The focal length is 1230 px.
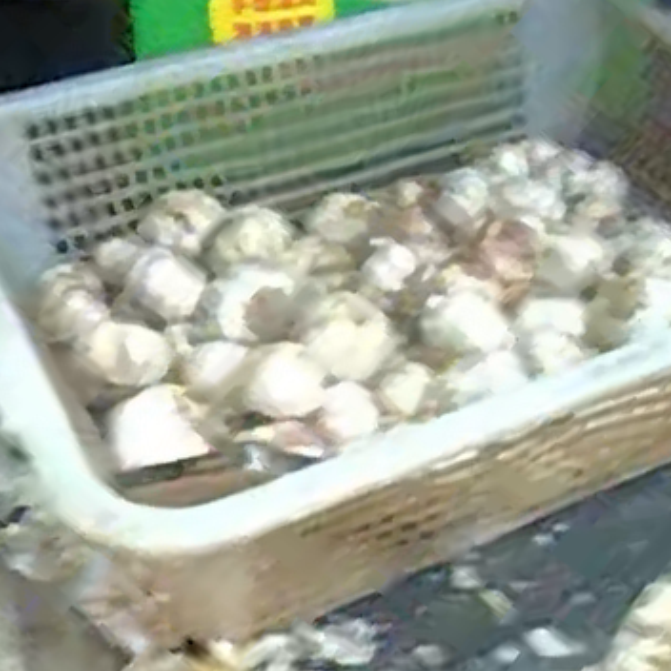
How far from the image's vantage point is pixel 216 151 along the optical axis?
0.77m

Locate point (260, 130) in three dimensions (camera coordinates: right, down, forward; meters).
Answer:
(-0.048, -0.131, 0.781)

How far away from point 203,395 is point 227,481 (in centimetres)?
18.8

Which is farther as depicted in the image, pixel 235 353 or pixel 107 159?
pixel 107 159

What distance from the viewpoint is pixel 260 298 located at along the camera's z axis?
2.215 feet

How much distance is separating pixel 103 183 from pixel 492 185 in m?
0.24

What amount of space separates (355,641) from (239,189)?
32.4cm

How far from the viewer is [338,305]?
660 millimetres

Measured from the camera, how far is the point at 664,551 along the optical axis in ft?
1.99

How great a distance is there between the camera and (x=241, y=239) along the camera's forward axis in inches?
27.93

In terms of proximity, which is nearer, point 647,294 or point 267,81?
point 647,294

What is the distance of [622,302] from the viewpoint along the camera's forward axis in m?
0.65

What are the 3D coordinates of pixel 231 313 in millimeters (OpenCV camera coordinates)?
(-56, -12, 668)

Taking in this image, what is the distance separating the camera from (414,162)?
0.82m

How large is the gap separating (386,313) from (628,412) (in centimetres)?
15.5

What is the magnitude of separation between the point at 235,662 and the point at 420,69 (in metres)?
0.44

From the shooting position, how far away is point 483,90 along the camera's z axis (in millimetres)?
837

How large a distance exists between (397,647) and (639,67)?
1.371ft

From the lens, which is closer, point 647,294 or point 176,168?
point 647,294

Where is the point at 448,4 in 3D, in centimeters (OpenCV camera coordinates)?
(7.8, -22.6, 82.4)

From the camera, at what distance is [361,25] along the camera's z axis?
31.88 inches
